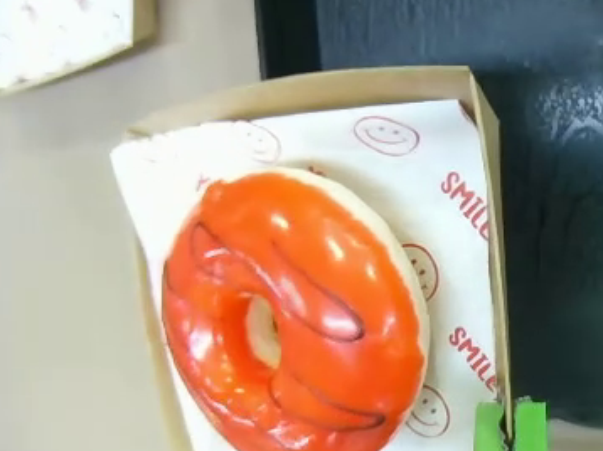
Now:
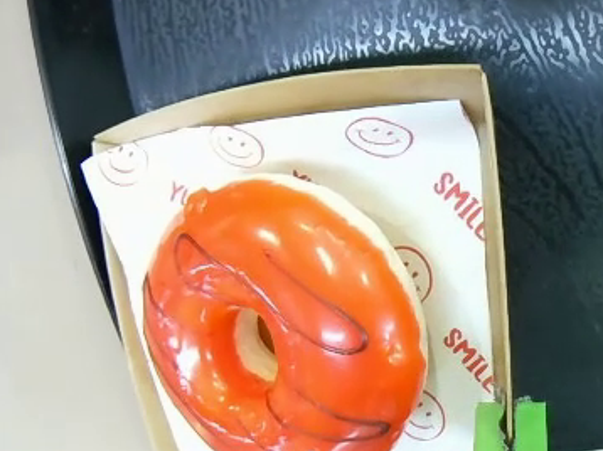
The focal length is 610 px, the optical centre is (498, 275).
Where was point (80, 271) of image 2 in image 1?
hidden
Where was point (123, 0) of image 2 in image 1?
[327, 13]
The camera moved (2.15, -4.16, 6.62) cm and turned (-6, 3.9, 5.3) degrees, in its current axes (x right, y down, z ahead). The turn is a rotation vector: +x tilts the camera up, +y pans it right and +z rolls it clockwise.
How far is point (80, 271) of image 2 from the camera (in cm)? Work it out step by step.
Match in image 1: hidden, so can't triangulate
Depth ≈ 21.1 cm
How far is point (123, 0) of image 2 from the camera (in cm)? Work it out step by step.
Match in image 1: (327, 13)
Lens distortion: too large to triangulate
Depth ≈ 16.4 cm
